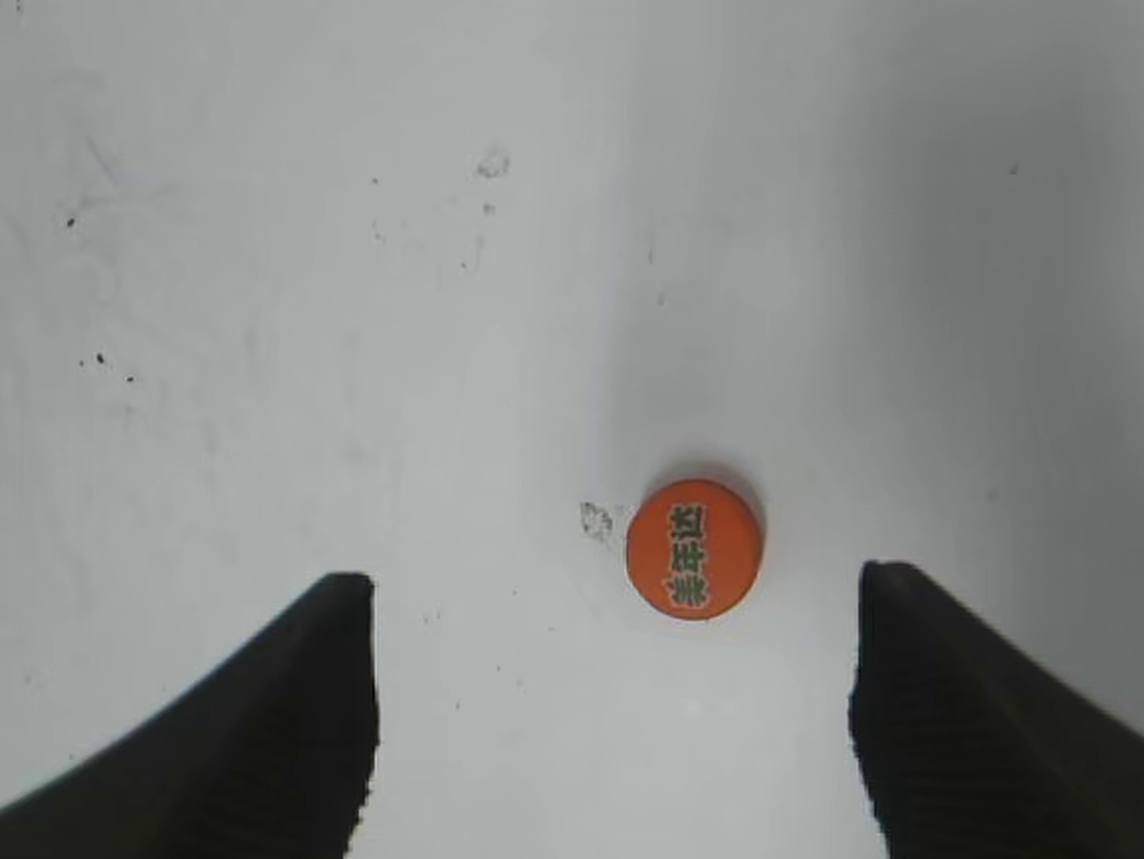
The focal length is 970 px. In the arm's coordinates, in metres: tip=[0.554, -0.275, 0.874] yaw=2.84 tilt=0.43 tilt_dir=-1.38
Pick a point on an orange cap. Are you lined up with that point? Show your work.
Orange cap: pixel (694, 540)
Where the gripper would land: (693, 540)
Gap right in the picture ≈ 0.000 m
Gap up in the picture ≈ 0.000 m
Picture right, in the arm's axes = (cos(yaw), sin(yaw)) = (cos(2.84), sin(2.84)) = (-0.955, 0.297)
Picture up, in the arm's axes = (-sin(yaw), cos(yaw)) = (-0.297, -0.955)
Move = gap right × picture right + gap up × picture up = 0.000 × (-0.955, 0.297) + 0.000 × (-0.297, -0.955) = (0.000, 0.000) m
Goal = tip + move = (0.554, -0.275) + (0.000, 0.000) = (0.554, -0.275) m
Distance to move = √(0.000² + 0.000²) = 0.000 m
Lined up (within 0.02 m)? 0.000 < 0.02, so yes
